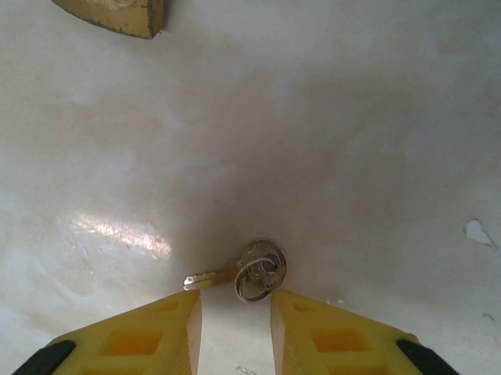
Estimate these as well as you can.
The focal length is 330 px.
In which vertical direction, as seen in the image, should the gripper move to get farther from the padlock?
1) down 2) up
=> 1) down
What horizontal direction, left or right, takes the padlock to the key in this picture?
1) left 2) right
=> 2) right
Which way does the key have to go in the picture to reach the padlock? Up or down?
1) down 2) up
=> 2) up
